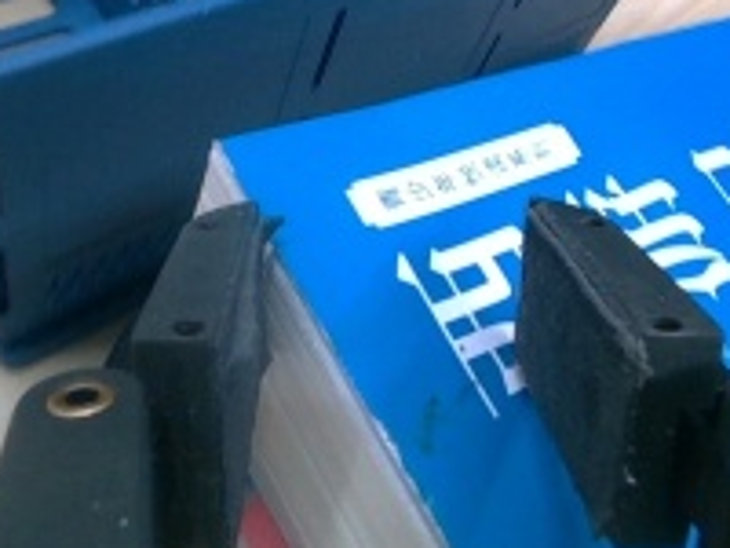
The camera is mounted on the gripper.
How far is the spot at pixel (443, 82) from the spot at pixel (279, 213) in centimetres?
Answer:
14.5
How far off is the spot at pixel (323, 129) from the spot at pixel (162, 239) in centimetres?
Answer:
8.8
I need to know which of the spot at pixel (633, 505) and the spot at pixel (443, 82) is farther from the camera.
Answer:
spot at pixel (443, 82)
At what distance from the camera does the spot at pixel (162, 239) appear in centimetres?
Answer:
20.3
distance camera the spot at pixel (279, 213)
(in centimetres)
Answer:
11.3
